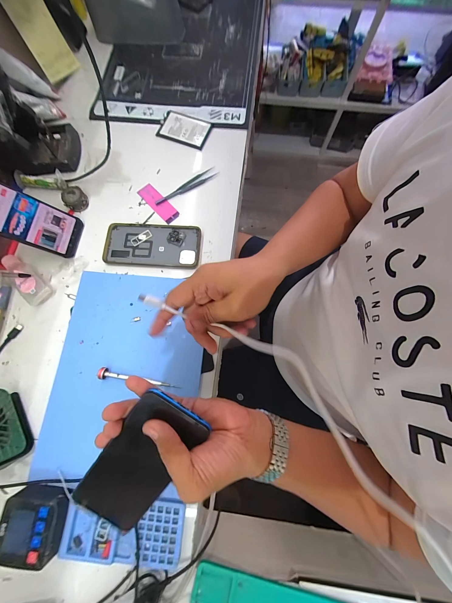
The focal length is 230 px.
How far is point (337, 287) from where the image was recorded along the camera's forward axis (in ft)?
1.015

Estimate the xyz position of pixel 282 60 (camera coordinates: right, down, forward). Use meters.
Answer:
(0.268, -1.137, 1.075)

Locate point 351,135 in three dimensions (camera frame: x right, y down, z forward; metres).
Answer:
(0.701, -0.924, 1.265)

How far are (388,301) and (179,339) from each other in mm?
273

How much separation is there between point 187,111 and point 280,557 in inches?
31.16

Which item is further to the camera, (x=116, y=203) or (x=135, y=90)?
(x=135, y=90)

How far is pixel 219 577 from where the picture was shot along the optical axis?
285 millimetres

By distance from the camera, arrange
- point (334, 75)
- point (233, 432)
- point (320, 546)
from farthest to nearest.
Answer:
1. point (334, 75)
2. point (320, 546)
3. point (233, 432)

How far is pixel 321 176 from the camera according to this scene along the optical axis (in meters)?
1.366

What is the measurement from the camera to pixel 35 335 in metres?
0.373

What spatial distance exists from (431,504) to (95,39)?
3.376 feet

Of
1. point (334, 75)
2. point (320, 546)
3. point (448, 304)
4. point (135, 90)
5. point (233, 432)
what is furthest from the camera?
point (334, 75)

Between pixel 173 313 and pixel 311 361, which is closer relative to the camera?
pixel 173 313

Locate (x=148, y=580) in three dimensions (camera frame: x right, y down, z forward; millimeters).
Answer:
(-97, 348, 284)

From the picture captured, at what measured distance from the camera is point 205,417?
9.06 inches

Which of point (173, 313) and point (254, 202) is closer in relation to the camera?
point (173, 313)

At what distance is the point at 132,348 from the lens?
35.6cm

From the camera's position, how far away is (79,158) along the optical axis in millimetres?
454

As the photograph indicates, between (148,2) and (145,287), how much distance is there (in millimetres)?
734

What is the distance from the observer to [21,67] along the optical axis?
458 mm

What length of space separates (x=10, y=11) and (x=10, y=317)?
2.160ft

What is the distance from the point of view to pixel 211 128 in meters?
0.466

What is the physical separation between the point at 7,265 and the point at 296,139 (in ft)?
5.283
